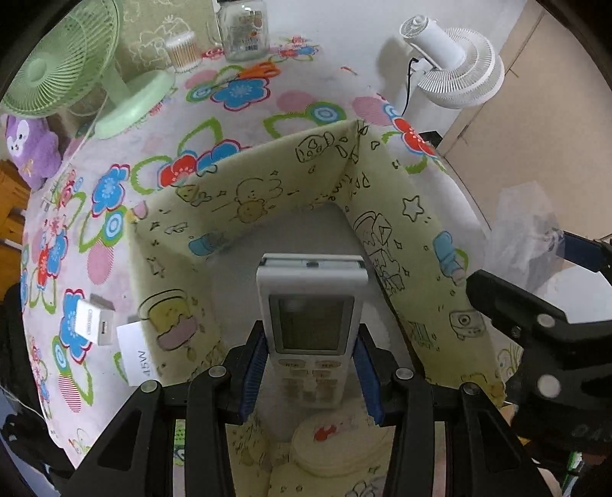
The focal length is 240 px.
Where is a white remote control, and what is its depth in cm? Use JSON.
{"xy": [311, 297], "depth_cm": 9.2}
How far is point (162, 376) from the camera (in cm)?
8.4
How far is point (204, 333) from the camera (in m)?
0.135
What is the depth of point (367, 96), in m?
0.254
